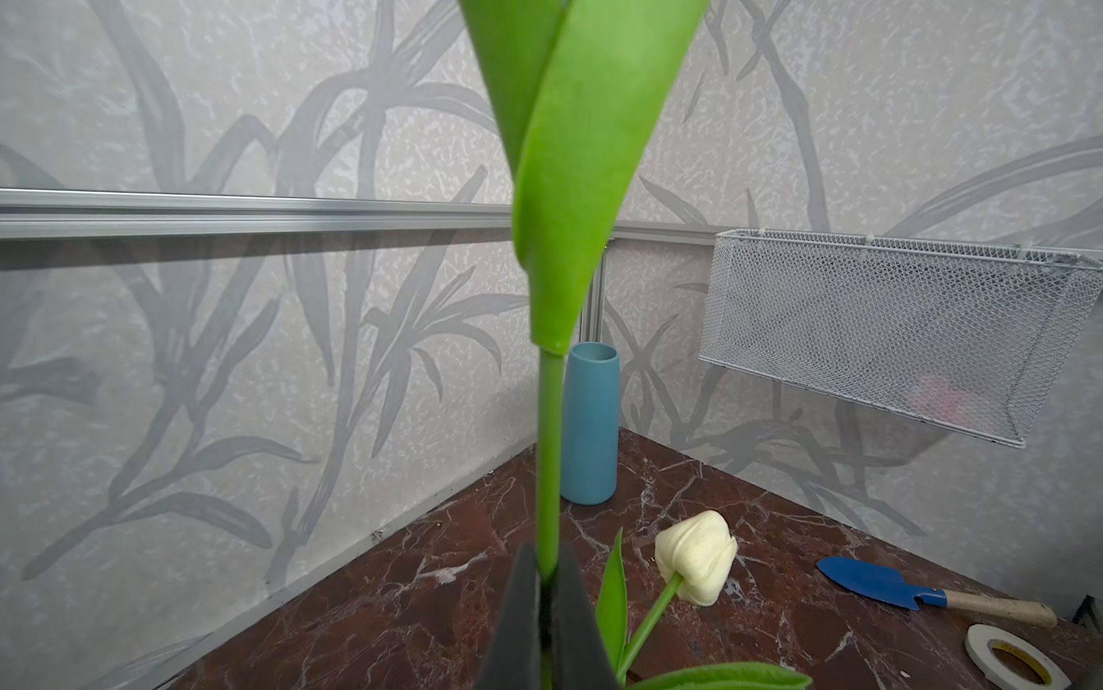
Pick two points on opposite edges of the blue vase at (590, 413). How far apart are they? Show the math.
Actual size ≈ 22.4 cm
Edges: (587, 504), (594, 342)
Size in pixels = √((594 - 587)² + (504 - 342)²) = 162 px
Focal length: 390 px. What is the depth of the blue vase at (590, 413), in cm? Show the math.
Distance = focal length · actual size / size in pixels = 390 · 22.4 / 162 = 53.9 cm
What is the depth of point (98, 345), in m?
0.310
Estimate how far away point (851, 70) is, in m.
0.505
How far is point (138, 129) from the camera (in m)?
0.302
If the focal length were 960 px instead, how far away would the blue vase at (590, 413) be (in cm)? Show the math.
Distance = focal length · actual size / size in pixels = 960 · 22.4 / 162 = 132.7 cm
